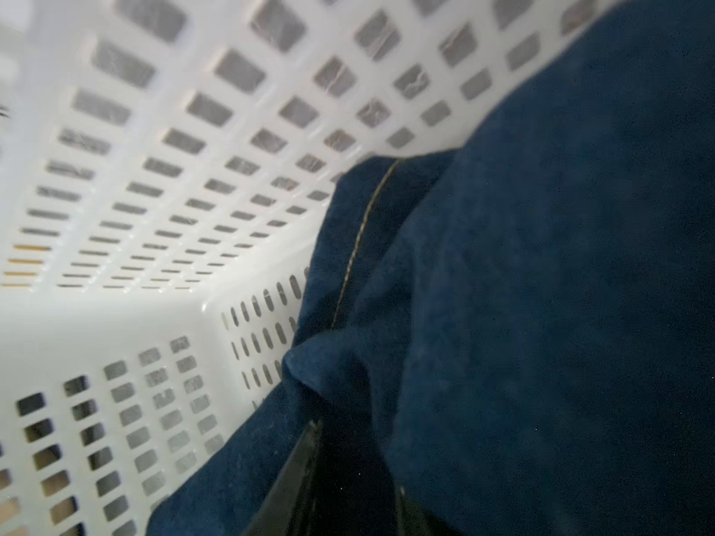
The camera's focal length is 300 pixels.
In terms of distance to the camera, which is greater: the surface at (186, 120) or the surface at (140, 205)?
The surface at (140, 205), I'd say.
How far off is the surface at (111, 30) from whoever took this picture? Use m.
0.055 m from the camera.
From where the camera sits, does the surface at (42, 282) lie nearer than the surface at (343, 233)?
no
